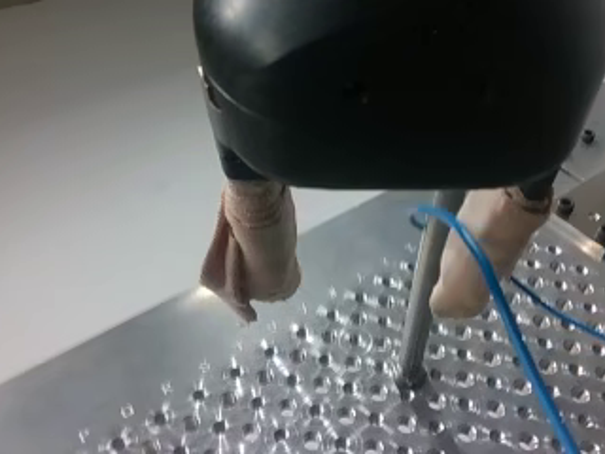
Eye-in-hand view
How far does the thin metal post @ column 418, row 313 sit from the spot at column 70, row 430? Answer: My estimate is 6.4 inches.
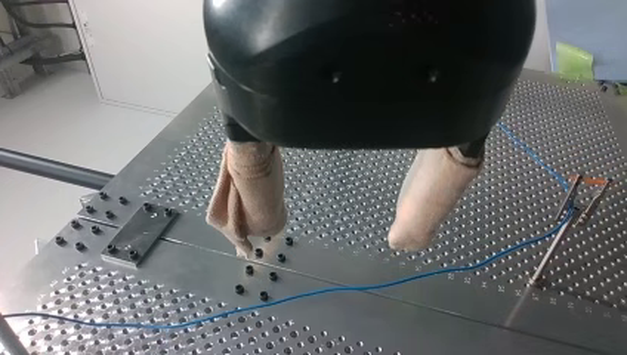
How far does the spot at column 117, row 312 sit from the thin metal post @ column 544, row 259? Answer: My estimate is 19.3 inches.
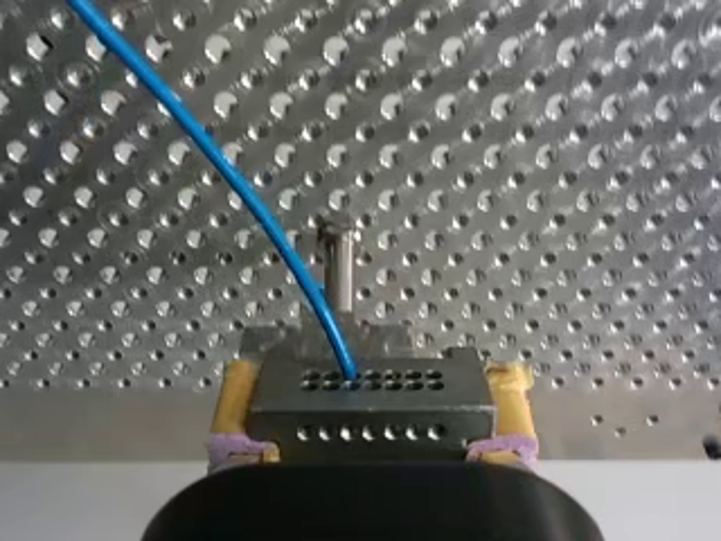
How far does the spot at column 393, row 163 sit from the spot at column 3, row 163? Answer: My estimate is 6.0 inches.
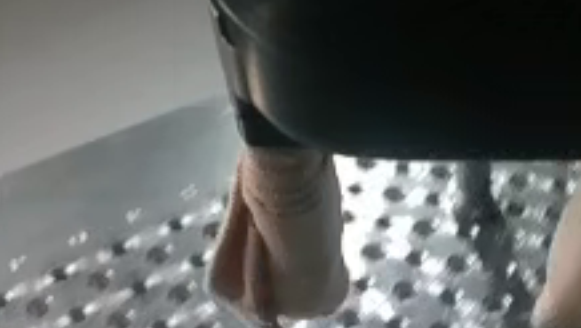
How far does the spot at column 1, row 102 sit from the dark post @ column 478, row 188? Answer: My estimate is 54.0 inches.
